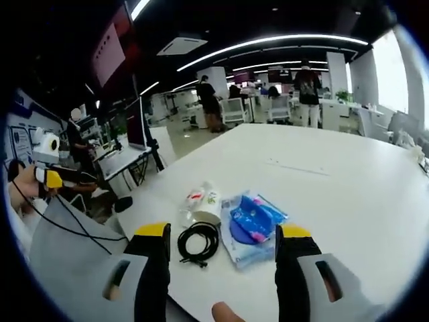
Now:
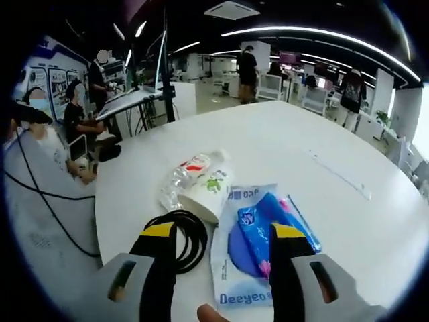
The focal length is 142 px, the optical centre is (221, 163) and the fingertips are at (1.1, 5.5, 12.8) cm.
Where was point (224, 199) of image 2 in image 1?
[220, 207]
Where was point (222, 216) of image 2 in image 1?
[222, 218]
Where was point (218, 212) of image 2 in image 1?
[219, 215]
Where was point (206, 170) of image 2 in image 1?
[203, 195]
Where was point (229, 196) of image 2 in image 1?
[222, 206]
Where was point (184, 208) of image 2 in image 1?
[197, 221]
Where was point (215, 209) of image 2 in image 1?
[216, 214]
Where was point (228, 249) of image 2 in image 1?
[231, 234]
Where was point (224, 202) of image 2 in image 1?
[220, 209]
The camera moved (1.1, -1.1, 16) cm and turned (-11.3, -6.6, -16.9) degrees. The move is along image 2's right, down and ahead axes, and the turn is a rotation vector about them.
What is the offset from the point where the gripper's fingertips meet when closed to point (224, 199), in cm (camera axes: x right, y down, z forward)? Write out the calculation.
Match in image 1: (220, 207)
Lens distortion: too large to triangulate
Estimated depth ≈ 21.3 cm
Right of the camera ≈ 0.6 cm
Down from the camera ≈ 5.5 cm
Offset = (right, down, depth) - fingertips = (0.6, 5.5, 21.3) - (1.1, 5.5, 12.8) = (-0.5, 0.0, 8.5) cm
If I closed now, would that point be between the fingertips? no
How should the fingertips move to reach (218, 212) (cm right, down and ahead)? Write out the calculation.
Match in image 1: (219, 215)
Lens distortion: small
Without the rotation = (219, 215) rotated by (11.3, 6.6, 16.9) degrees = (225, 185)
Shift in y = 185 - 212 = -27 px
Pixels from centre = 185 - 163 = 22 px
Depth = (focal length × move down - pixels from centre × move ahead) / shift = (142 × (-1.1) - 22 × 16) / (-27) = (-156.2 - 352) / (-27) = -508.2 / (-27) = 18.8 cm
Right of the camera ≈ -0.3 cm
Down from the camera ≈ 6.7 cm
Offset = (right, down, depth) - fingertips = (-0.3, 6.7, 18.8) - (1.1, 5.5, 12.8) = (-1.4, 1.2, 6.0) cm
If I closed now, would that point be between the fingertips? no
